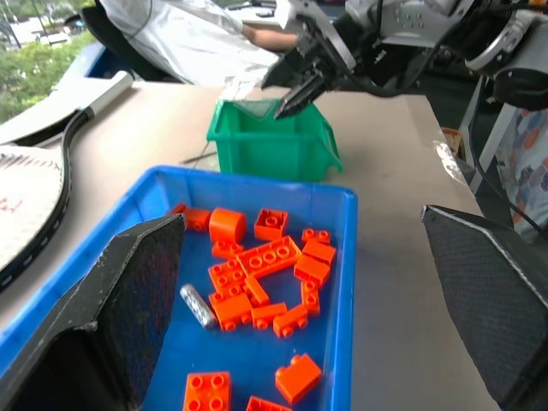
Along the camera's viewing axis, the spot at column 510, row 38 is 301 millimeters out.
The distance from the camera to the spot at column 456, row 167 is 469 millimeters.
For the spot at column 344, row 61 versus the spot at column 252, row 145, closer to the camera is the spot at column 344, row 61.
